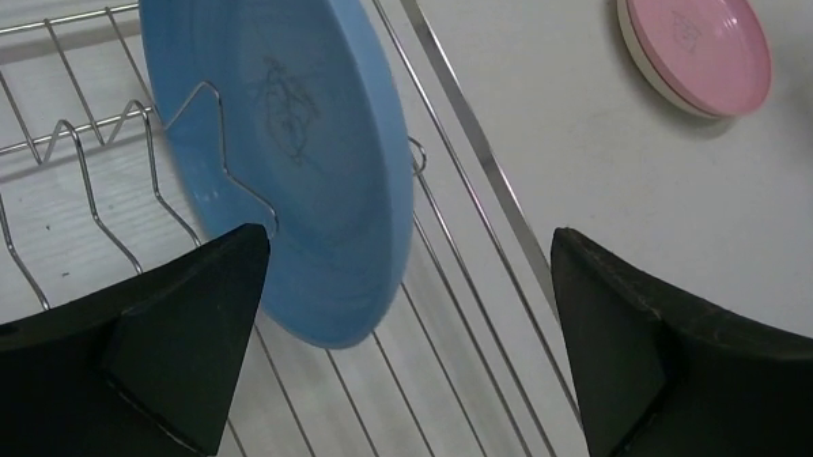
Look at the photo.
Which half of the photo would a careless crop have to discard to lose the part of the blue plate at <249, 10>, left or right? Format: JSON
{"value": "left"}
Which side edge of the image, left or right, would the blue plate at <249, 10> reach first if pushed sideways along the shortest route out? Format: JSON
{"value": "left"}
